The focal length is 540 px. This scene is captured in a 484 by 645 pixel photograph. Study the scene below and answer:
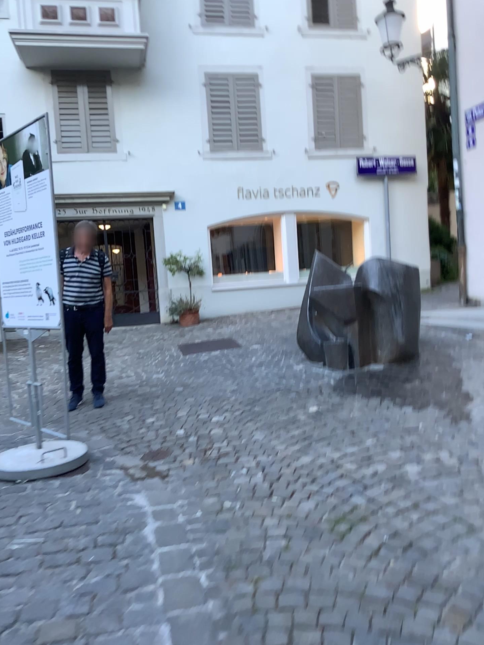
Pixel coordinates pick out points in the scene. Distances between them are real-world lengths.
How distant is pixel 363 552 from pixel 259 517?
579 mm

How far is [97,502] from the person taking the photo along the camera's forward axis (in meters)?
3.00

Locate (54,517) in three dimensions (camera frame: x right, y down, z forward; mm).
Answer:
(-982, 1025, 2830)

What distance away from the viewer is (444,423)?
365cm

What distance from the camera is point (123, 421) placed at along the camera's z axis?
4.58 meters

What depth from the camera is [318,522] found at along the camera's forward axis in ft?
8.42

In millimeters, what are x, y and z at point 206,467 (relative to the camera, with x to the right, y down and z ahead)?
(-223, 918, 3418)

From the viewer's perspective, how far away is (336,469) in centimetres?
313

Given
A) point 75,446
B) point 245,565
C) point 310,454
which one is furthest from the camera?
point 75,446

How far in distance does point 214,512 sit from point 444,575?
3.83 feet

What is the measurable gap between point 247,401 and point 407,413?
1.39 m

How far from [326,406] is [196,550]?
2.10m

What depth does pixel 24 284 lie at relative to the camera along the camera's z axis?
150 inches

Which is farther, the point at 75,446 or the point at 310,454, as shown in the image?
the point at 75,446

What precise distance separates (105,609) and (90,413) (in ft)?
9.72

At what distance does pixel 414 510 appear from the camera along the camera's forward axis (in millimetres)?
2599

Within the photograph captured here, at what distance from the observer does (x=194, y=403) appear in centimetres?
484

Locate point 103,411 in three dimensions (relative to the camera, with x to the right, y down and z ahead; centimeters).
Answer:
(-127, 81, 492)

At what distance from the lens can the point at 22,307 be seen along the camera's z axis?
3.78 m

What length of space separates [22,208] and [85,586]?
257cm

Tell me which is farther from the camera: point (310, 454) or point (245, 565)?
point (310, 454)

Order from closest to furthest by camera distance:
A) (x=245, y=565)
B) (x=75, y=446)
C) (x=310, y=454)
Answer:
(x=245, y=565)
(x=310, y=454)
(x=75, y=446)
